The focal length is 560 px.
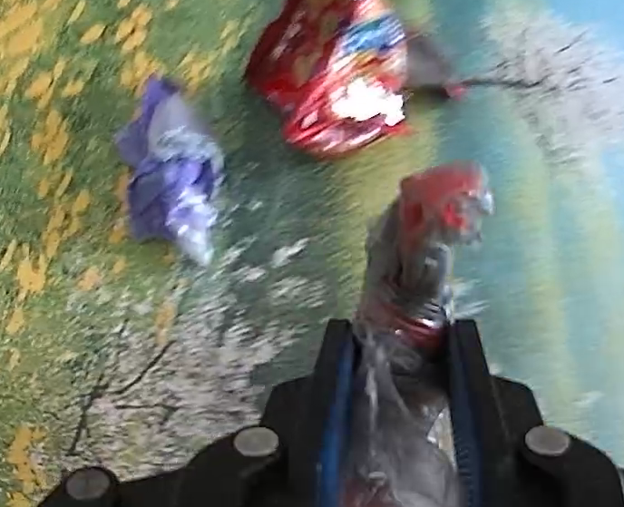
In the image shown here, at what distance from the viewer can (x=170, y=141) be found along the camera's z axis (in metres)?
0.188

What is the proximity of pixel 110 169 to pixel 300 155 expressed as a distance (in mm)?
82

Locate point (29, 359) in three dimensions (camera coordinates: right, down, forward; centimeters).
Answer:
(-10.3, 4.0, 18.1)

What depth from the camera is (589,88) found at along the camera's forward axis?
252 mm

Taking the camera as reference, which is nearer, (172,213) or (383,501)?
(383,501)

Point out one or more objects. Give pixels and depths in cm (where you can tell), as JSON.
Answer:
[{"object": "red bag", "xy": [338, 60], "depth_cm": 19.7}, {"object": "purple wrapper", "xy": [170, 169], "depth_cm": 18.4}, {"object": "clear wrapper", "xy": [420, 250]}]

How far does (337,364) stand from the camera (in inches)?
4.16

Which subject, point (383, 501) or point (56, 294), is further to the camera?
point (56, 294)

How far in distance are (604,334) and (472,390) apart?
119mm

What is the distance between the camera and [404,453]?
0.111 m

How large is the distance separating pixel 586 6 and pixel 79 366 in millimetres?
337

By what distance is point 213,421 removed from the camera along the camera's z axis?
0.172 m

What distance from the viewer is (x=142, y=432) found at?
16.9 centimetres

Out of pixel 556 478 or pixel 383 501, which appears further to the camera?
pixel 383 501

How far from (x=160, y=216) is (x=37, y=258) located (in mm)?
60

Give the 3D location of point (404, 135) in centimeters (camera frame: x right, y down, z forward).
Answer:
(3.9, -5.0, 23.3)

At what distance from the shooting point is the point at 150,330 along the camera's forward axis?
188 mm

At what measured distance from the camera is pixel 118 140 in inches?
8.98
